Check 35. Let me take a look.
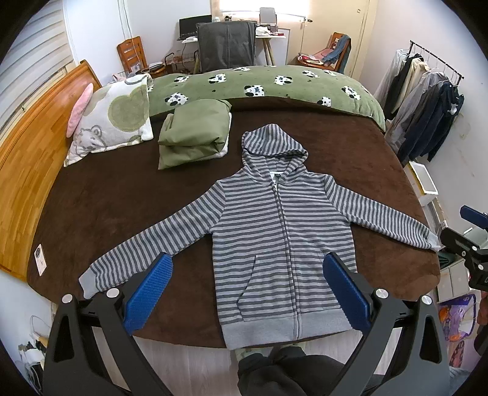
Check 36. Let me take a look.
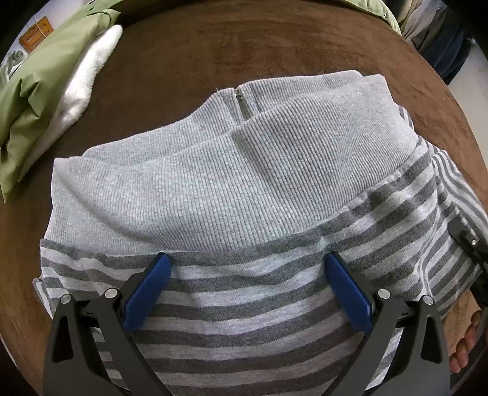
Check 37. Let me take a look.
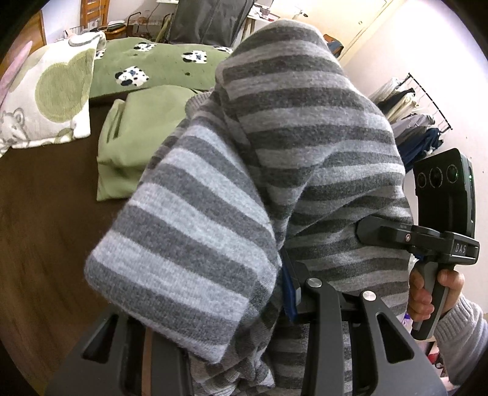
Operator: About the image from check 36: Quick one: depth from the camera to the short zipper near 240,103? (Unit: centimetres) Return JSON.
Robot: {"value_cm": 10.7}
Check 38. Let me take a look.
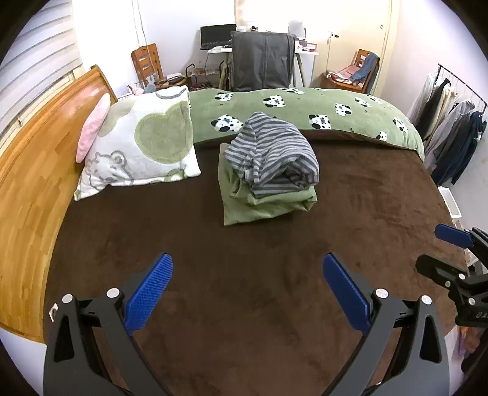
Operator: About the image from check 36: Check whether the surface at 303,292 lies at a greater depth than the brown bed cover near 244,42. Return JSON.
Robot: {"value": false}
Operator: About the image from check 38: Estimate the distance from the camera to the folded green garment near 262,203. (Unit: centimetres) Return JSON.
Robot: {"value_cm": 50.7}
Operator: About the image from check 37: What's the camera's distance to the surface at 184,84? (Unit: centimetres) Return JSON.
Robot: {"value_cm": 48.4}
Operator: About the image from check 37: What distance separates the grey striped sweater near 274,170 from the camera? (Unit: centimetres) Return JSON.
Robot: {"value_cm": 7.8}
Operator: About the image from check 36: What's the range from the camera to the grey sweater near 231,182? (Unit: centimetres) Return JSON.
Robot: {"value_cm": 10.0}
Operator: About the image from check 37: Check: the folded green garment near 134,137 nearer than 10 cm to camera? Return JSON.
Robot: {"value": false}
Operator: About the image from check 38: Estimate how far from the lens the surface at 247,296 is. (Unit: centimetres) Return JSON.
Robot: {"value_cm": 44.3}
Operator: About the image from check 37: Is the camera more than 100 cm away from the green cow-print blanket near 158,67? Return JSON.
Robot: {"value": false}
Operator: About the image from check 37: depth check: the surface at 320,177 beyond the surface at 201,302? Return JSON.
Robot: {"value": true}
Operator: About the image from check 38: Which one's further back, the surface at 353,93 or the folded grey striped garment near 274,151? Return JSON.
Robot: {"value": "surface at 353,93"}
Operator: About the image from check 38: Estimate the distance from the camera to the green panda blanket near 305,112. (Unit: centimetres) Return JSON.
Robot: {"value_cm": 69.9}
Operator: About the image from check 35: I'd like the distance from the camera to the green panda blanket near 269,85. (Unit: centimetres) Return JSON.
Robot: {"value_cm": 78.8}
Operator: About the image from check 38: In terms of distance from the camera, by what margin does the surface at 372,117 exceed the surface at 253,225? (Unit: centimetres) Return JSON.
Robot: {"value_cm": 15.6}
